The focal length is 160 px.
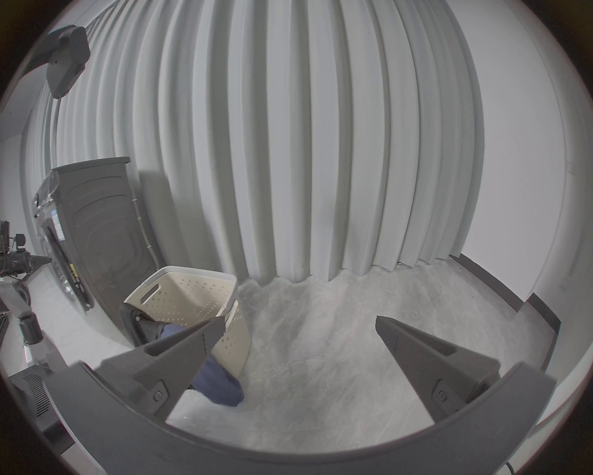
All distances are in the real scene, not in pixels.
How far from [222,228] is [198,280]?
323mm

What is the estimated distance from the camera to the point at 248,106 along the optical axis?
0.57 meters

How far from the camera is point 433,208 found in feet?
2.75

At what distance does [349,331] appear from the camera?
0.66m

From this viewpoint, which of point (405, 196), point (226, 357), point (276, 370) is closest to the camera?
point (226, 357)

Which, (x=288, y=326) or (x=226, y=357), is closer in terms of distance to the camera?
(x=226, y=357)

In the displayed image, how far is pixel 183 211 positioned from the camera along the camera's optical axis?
29.27 inches

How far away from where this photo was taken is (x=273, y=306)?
0.82 meters

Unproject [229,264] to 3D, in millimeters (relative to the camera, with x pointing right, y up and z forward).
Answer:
(-386, -158, 884)

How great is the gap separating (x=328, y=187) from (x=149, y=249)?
3.238 ft

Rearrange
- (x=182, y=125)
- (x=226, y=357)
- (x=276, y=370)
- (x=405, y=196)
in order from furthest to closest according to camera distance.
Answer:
(x=405, y=196) → (x=182, y=125) → (x=276, y=370) → (x=226, y=357)

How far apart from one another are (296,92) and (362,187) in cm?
57.3

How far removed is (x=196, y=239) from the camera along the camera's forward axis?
2.736ft

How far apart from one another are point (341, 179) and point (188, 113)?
856 millimetres

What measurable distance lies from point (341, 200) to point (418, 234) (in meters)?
0.63

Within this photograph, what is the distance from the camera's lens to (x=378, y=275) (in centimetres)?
101.9

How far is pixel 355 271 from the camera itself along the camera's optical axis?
1.02 meters

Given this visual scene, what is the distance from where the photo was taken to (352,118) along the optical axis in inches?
26.83

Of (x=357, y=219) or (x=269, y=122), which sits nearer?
(x=269, y=122)

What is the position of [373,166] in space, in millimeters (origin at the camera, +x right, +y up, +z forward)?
(395, 360, 735)

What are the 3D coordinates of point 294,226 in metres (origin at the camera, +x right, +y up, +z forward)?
(-0.013, 0.053, 0.827)

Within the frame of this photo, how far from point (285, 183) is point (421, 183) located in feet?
2.68

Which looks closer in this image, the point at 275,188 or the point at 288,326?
the point at 288,326
